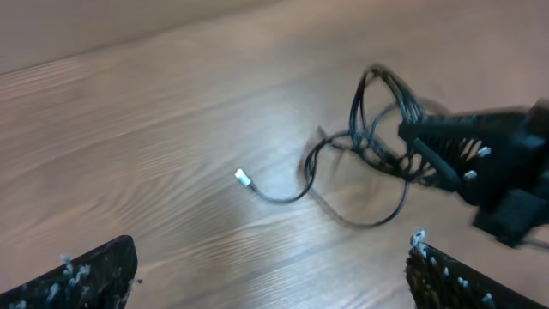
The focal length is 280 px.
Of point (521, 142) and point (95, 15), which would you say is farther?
point (95, 15)

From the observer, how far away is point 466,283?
68mm

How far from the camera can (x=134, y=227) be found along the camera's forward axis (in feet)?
1.453

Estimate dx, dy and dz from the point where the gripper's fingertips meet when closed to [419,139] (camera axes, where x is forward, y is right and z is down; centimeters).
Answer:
(13.8, 12.2, -4.7)

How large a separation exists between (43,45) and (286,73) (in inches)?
15.79

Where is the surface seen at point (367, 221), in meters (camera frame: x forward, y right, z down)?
(0.469, 0.155, 0.113)

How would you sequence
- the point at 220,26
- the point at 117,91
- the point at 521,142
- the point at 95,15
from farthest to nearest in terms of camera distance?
the point at 220,26, the point at 117,91, the point at 95,15, the point at 521,142

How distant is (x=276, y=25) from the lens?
1.720ft

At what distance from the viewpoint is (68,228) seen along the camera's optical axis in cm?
43.6

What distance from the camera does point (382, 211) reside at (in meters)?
0.474

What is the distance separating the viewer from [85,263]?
7.2cm

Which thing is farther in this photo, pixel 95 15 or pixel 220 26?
pixel 220 26

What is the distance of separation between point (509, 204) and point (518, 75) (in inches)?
20.59

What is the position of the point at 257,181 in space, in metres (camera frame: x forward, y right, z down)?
(0.469, -0.030, 0.044)

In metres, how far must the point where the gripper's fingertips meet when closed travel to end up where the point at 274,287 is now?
0.388

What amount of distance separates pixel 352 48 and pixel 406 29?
0.121 metres

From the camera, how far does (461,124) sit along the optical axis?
8.03 inches

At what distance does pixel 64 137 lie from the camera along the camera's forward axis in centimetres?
46.1

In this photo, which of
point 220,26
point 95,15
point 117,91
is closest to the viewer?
point 95,15

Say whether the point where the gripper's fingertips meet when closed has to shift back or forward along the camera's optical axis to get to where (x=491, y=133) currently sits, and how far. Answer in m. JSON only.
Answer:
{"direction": "forward", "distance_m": 0.091}

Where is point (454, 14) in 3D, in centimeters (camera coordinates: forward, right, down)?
(55.6, 36.1, -28.5)

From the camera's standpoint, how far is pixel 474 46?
1.791 ft

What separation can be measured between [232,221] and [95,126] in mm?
283

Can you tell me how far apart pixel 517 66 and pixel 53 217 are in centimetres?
88.2

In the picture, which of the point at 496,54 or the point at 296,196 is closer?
the point at 296,196

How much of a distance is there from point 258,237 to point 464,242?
1.161 ft

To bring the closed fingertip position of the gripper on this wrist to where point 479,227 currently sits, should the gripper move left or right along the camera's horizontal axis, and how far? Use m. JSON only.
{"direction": "right", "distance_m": 0.143}
